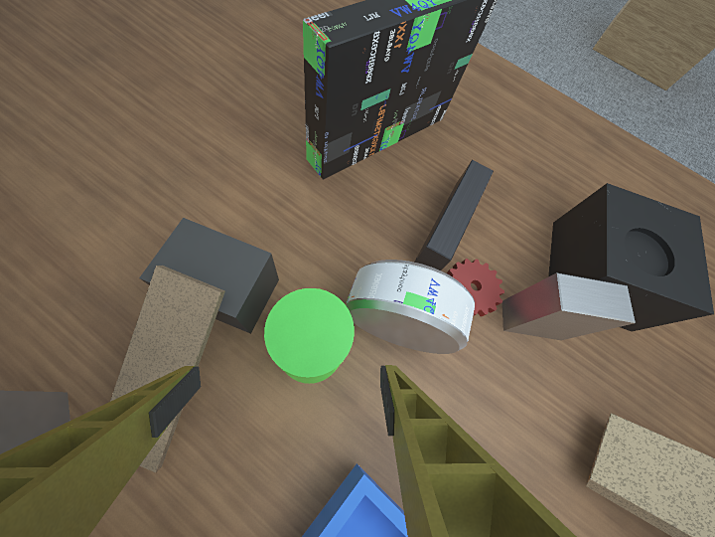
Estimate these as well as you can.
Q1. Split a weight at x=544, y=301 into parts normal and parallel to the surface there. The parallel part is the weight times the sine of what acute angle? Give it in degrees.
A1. 90 degrees

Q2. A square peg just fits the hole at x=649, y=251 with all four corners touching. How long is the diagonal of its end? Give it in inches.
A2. 1.6 in

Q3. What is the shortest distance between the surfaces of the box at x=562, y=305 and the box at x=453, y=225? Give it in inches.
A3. 2.4 in

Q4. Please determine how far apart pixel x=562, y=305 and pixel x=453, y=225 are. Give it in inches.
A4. 3.9 in

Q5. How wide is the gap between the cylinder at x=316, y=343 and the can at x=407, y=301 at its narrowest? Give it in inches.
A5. 0.3 in

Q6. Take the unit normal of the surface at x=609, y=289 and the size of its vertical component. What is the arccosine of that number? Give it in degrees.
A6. 0 degrees

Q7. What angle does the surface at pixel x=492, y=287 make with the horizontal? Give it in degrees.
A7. 0 degrees

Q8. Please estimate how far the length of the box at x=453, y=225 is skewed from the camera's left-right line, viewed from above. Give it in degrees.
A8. 61 degrees

